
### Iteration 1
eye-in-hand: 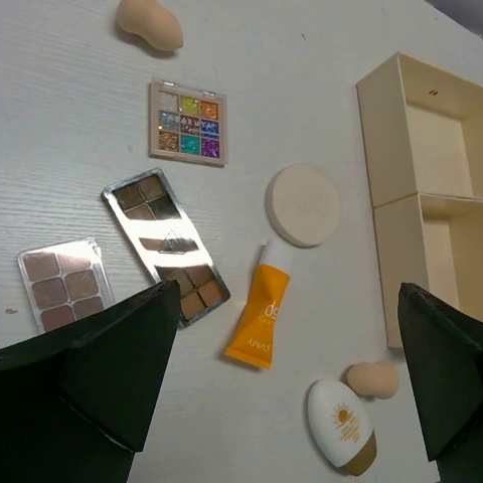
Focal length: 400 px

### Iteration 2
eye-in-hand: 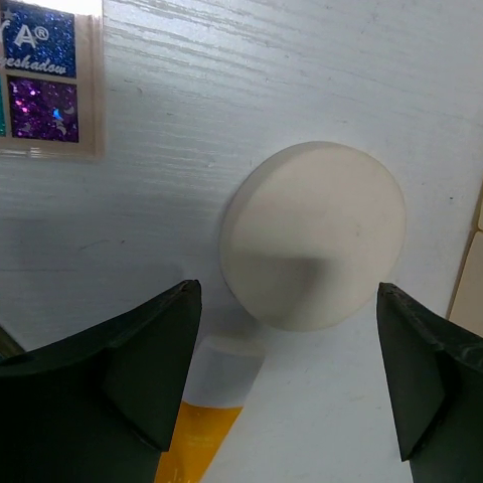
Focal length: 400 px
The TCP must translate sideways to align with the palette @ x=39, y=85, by 7.3 centimeters left.
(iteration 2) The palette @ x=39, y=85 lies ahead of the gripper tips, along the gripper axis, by 2.9 centimeters.
